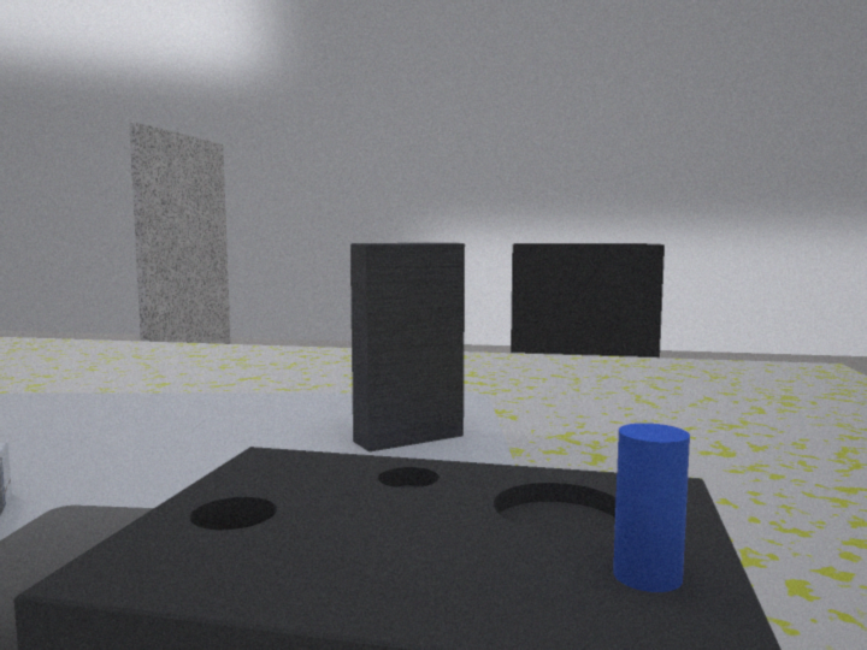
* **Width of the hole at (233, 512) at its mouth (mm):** 17 millimeters
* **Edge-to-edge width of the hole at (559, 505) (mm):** 27 millimeters
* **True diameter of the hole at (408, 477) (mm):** 14 millimeters
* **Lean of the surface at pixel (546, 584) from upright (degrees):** 90 degrees
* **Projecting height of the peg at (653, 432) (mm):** 24 millimeters
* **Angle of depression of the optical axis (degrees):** 8 degrees
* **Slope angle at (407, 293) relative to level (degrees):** 90 degrees
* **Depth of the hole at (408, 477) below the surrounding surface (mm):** 5 millimeters
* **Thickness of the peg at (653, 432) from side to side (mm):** 11 millimeters
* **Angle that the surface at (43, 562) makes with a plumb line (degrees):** 90 degrees
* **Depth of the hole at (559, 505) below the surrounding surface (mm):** 4 millimeters
